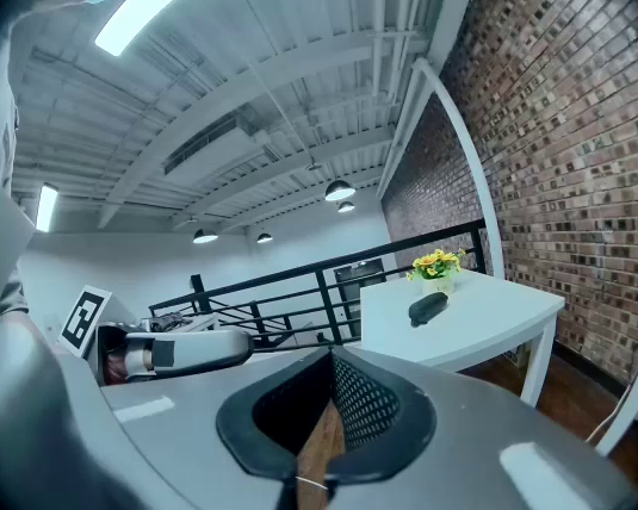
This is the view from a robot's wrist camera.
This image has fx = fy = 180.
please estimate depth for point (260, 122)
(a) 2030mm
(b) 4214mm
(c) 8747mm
a
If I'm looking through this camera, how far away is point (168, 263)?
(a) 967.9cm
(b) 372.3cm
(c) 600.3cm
b
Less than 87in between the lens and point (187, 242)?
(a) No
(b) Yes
a
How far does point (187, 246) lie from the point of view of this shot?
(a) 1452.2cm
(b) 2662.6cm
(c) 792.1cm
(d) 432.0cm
d
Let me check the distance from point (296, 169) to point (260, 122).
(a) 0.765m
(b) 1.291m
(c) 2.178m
b
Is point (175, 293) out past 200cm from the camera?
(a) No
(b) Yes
b
